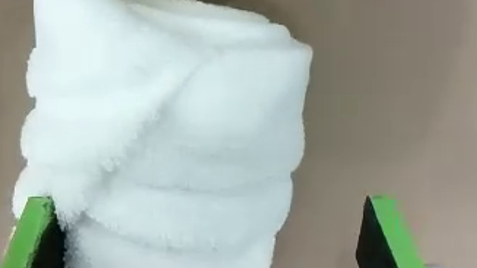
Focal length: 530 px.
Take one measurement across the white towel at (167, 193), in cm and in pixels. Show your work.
Physical span: about 7.3 cm
Edges: (18, 179), (289, 205)
Span in pixels = sqrt((289 - 18)^2 + (205 - 179)^2) = 272 px
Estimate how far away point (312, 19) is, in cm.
18.6
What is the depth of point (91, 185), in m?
0.121
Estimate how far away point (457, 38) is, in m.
0.184
